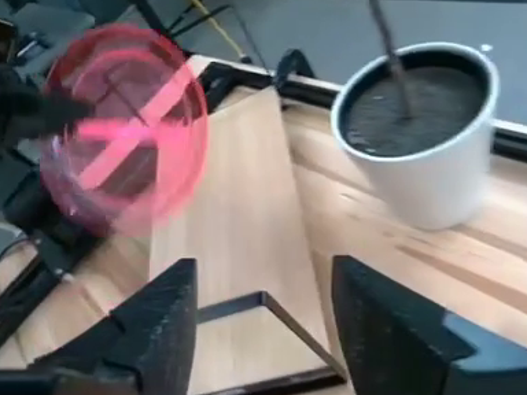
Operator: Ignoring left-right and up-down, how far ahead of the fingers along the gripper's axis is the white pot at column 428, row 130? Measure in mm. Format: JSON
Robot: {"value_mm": 269}
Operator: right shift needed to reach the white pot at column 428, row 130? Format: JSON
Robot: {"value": true}
